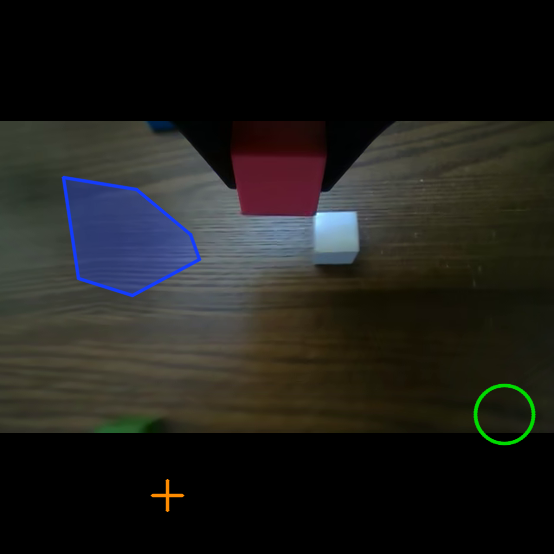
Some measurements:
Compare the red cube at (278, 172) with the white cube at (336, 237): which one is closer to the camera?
The red cube.
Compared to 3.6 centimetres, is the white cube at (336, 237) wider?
No.
